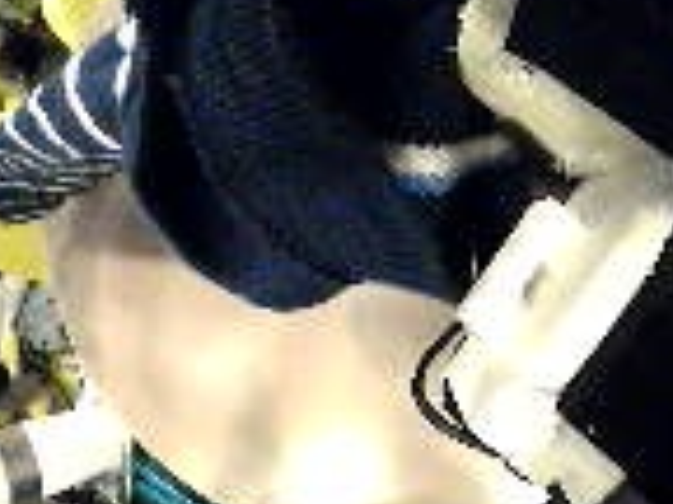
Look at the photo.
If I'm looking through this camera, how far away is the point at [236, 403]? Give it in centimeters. 24.1 centimeters
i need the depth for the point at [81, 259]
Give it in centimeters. 35.2 centimeters
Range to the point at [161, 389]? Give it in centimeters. 27.6 centimeters
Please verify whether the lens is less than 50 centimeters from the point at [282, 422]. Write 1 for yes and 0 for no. 1
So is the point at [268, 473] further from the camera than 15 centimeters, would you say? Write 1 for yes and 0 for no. 1
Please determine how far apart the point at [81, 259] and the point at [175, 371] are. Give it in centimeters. 19.7 centimeters
